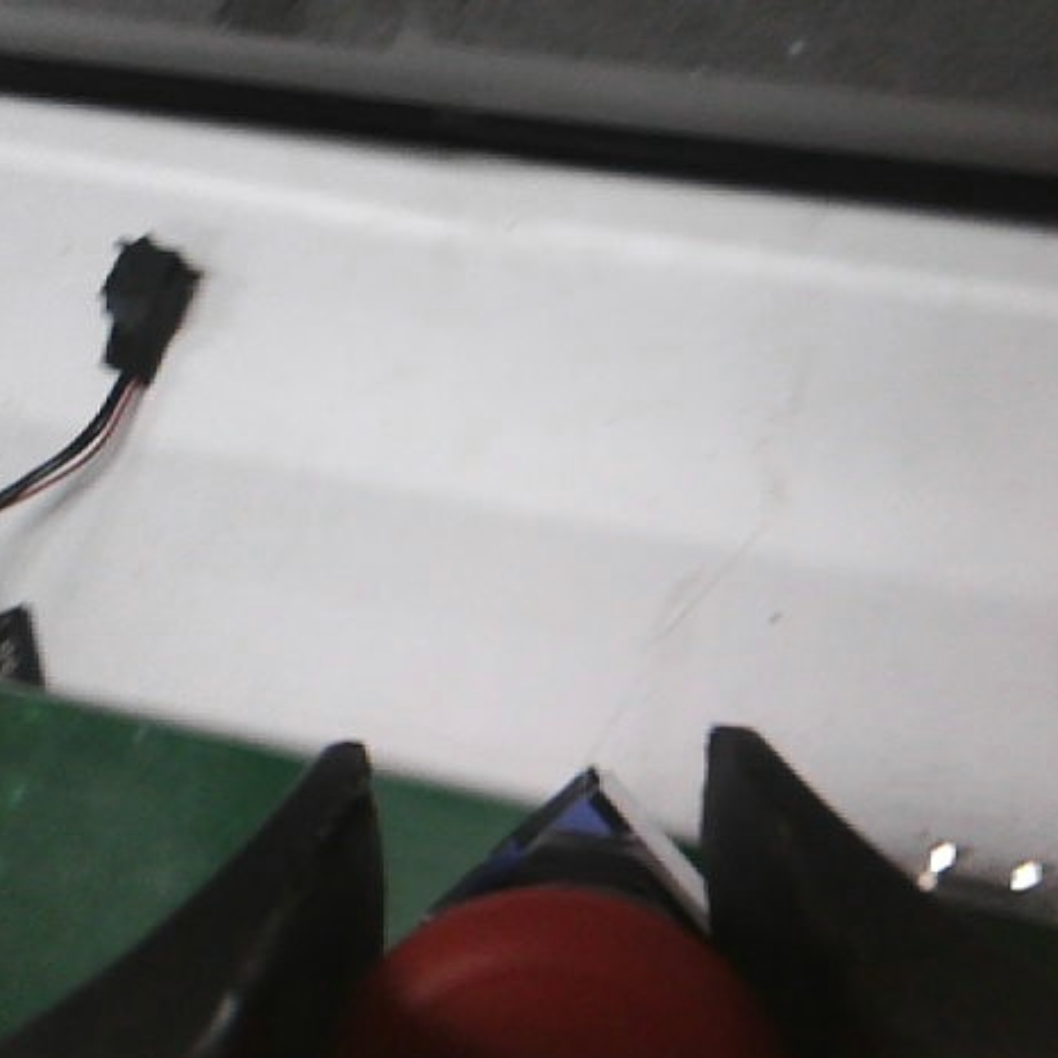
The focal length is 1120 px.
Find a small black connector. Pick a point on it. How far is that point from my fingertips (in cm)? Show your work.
Where the fingertips would meet: at (559, 826), depth ≈ 11.7 cm
Small black connector: at (153, 282), depth ≈ 32.4 cm
Ahead = object depth - fingertip depth = 32.4 - 11.7 = 20.7 cm
Right of the fingertips ≈ -11.2 cm
Down from the fingertips ≈ -10.0 cm
Total distance = sqrt(ahead^2 + right^2 + down^2) = sqrt(20.7^2 + (-11.2)^2 + (-10.0)^2) = 25.6 cm
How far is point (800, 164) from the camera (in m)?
0.32
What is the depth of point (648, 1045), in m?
0.08
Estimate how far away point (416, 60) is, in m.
0.30
